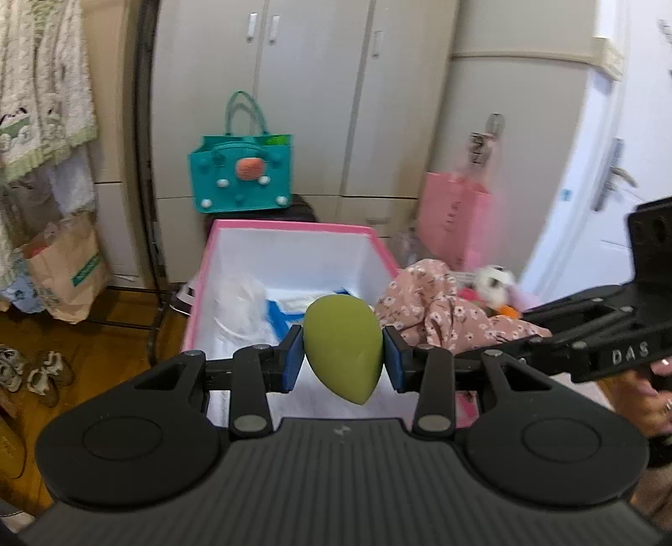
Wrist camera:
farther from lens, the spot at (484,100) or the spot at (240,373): the spot at (484,100)
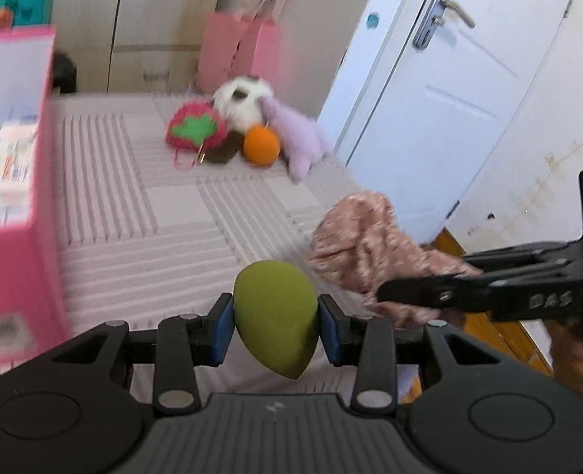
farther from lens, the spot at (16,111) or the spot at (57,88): the spot at (57,88)
